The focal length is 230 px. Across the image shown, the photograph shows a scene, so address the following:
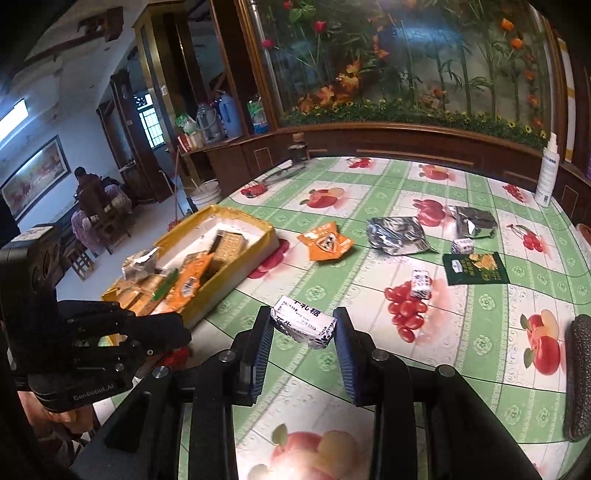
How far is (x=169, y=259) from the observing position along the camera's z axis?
376 millimetres

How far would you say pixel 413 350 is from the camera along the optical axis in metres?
0.183

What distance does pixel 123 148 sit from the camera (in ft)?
10.170

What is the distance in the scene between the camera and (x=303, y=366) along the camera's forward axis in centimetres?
19.8

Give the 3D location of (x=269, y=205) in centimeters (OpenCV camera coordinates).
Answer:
(-6.7, -10.0, 46.0)

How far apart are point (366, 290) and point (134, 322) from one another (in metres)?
0.238

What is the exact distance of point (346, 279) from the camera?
270 mm

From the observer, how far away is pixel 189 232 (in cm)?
39.8

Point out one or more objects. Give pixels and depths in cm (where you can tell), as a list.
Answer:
- green packet (475, 268): 22.1 cm
- printed cherries (534, 243)
- white wrapped candy (304, 325): 10.6 cm
- yellow box (236, 268): 28.4 cm
- orange packet (325, 242): 31.2 cm

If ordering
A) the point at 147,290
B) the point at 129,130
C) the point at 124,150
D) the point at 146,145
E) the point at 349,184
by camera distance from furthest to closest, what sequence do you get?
the point at 124,150 → the point at 146,145 → the point at 129,130 → the point at 349,184 → the point at 147,290

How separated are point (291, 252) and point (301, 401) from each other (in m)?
0.209

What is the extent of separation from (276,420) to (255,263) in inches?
8.09

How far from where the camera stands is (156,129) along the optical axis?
377.8 centimetres

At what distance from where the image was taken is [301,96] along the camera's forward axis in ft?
3.853

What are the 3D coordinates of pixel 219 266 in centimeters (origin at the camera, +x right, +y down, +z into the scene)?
(-11.0, 1.7, 29.5)

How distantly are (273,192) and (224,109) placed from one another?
1.349 meters

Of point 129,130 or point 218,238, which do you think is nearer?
point 218,238
